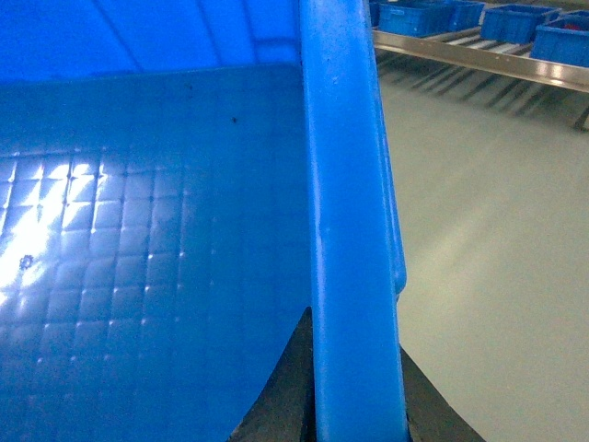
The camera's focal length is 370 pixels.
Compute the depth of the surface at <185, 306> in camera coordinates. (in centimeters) Around 23.1 centimeters.
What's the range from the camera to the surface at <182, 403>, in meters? Its depth is about 0.213 meters.
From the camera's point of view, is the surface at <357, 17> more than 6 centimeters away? yep
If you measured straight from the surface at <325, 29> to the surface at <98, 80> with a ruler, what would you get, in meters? Looks like 0.265 meters.
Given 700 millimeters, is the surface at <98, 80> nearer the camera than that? yep
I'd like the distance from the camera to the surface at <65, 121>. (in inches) Somewhere near 11.0 inches.
